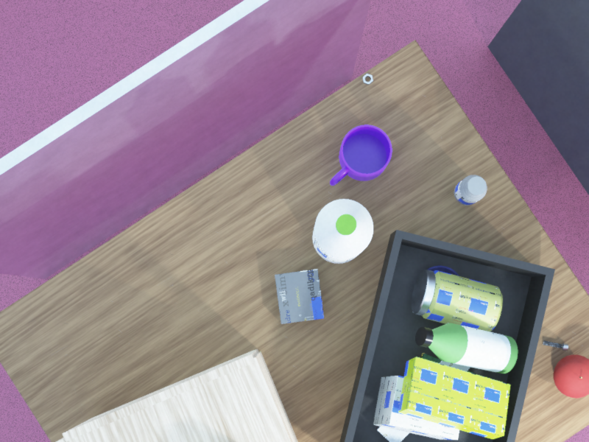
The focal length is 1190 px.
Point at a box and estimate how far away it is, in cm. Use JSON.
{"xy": [454, 398], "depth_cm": 185.4}
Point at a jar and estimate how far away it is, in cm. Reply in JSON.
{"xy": [456, 300], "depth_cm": 189.7}
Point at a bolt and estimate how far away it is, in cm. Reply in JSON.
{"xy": [556, 345], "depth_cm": 199.6}
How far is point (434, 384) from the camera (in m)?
1.849
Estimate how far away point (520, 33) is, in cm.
267.8
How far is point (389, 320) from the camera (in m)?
2.005
